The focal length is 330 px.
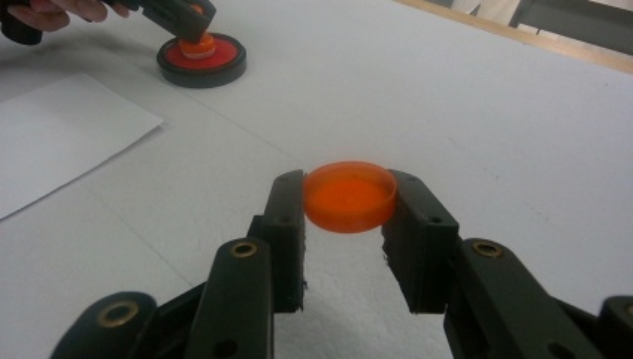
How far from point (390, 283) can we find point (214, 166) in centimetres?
11.7

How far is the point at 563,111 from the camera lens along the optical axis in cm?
25.6

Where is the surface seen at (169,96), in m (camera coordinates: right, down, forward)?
(-0.107, -0.060, 0.236)

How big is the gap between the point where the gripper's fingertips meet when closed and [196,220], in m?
0.089

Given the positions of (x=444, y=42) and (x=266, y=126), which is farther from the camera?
(x=444, y=42)

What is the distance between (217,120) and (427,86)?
171 millimetres

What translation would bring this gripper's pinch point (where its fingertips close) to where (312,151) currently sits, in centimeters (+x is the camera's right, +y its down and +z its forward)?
(-1.1, -2.4, 9.3)

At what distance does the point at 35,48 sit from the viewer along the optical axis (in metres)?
0.269

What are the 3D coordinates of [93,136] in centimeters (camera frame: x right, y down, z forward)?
(-13.9, -2.6, 20.1)

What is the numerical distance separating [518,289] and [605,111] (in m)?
0.292

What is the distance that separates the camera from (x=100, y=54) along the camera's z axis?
270mm

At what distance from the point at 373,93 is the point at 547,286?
0.170m

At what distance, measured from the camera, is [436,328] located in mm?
136

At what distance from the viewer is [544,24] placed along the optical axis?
132.9 cm

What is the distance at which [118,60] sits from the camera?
0.265 m

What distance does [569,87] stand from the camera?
0.283m

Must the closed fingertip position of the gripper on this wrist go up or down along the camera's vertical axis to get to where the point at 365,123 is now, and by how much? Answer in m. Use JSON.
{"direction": "up", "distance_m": 0.046}

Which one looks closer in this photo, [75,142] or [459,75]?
[75,142]

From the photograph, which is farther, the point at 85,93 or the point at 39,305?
the point at 85,93

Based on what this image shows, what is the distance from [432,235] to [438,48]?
30.0cm

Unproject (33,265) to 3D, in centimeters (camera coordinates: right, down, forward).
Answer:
(-12.6, 3.9, 14.4)

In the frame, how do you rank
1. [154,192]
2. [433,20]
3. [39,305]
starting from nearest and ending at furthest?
[39,305] < [154,192] < [433,20]

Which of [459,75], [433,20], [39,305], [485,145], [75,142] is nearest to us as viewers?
[39,305]

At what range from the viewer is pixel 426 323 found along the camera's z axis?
13.7cm

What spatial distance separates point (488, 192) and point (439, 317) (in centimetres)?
8.9

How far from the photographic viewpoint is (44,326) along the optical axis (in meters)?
0.127

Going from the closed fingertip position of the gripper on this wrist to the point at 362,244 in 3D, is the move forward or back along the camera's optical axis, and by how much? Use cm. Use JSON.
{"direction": "forward", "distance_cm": 5.0}
